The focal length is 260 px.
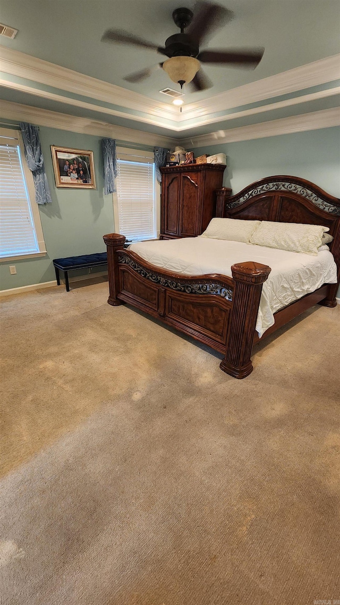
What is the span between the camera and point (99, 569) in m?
1.02

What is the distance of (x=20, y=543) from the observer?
1.09 m

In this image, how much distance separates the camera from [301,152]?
3.50 metres

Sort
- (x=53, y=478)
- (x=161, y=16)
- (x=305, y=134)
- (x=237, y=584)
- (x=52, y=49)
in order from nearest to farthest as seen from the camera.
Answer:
1. (x=237, y=584)
2. (x=53, y=478)
3. (x=161, y=16)
4. (x=52, y=49)
5. (x=305, y=134)

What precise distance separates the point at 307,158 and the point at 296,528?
12.8 feet

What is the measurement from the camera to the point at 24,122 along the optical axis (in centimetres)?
329

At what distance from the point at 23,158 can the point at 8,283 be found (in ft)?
5.51

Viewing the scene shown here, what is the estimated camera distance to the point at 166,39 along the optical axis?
225cm

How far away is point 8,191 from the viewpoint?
344 cm

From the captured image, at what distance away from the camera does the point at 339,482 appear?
135 cm

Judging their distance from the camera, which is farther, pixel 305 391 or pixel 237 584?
pixel 305 391

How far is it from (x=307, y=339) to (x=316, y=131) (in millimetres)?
2653

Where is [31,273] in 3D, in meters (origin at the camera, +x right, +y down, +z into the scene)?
(-2.05, -0.43, 3.89)

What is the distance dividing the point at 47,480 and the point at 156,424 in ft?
2.13

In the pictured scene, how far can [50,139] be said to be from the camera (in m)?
3.60

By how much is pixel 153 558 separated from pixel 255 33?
3.49 meters

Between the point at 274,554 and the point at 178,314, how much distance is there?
72.8 inches

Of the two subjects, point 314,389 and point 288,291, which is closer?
point 314,389

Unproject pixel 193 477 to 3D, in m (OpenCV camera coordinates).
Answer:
(0.12, 0.91, 1.37)

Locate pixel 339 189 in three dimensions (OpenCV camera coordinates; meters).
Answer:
(2.12, -1.41, 3.29)

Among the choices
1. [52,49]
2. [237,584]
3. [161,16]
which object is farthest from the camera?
[52,49]

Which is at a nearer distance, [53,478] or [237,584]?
[237,584]

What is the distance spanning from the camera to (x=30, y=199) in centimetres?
362
